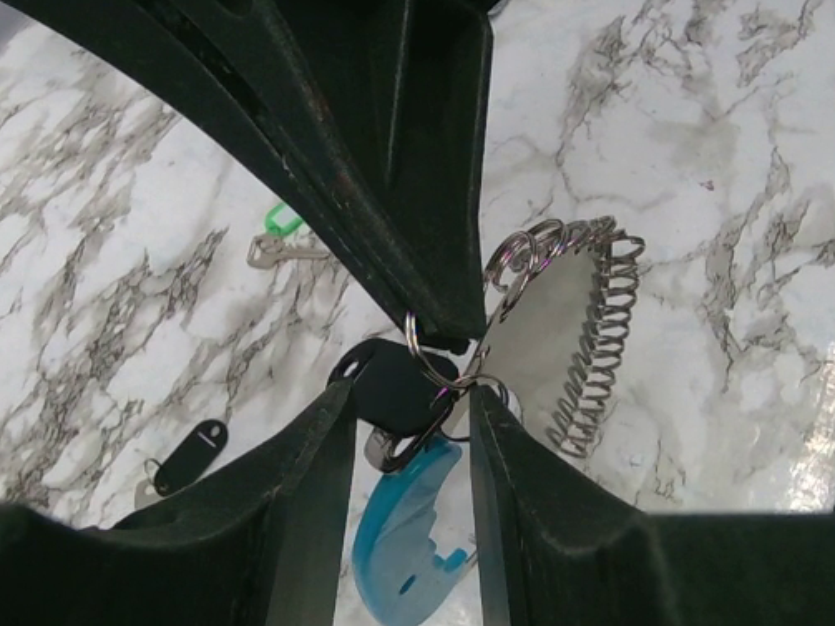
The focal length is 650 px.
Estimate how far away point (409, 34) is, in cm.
14.2
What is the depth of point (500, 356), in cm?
17.2
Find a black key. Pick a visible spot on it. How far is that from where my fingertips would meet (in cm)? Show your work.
Where the fingertips would meet: at (411, 402), depth ≈ 14.9 cm
Black key: at (186, 465), depth ≈ 35.2 cm
Ahead = object depth - fingertip depth = 35.2 - 14.9 = 20.3 cm
Right of the fingertips ≈ -13.1 cm
Down from the fingertips ≈ 6.0 cm
Distance = sqrt(ahead^2 + right^2 + down^2) = sqrt(20.3^2 + (-13.1)^2 + 6.0^2) = 24.9 cm
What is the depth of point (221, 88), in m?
0.130
